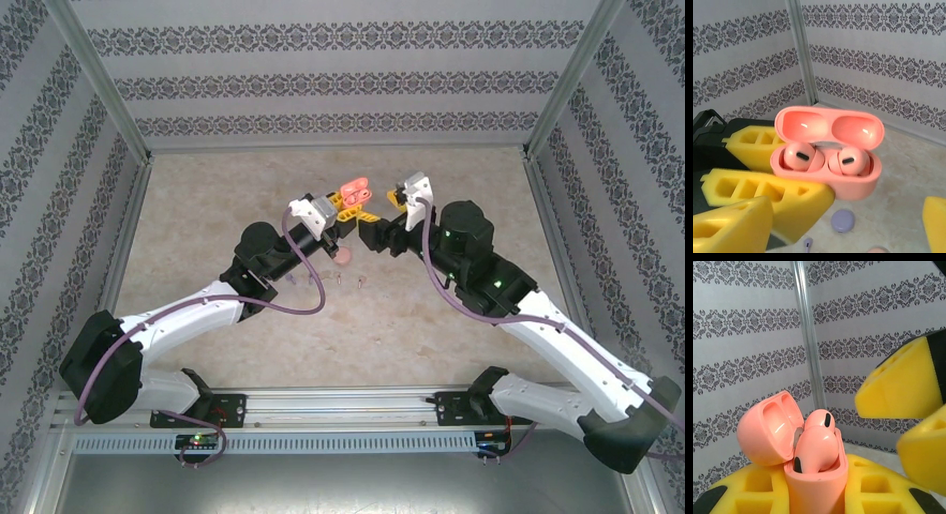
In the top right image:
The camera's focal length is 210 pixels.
(1) Measured side to side, is the purple case at x=844, y=220 larger than 3.2 cm? Return a boolean.
Solution: true
(2) What's nearer the camera in this picture, the pink charging case at x=854, y=182 or the purple case at x=844, y=220?
Solution: the pink charging case
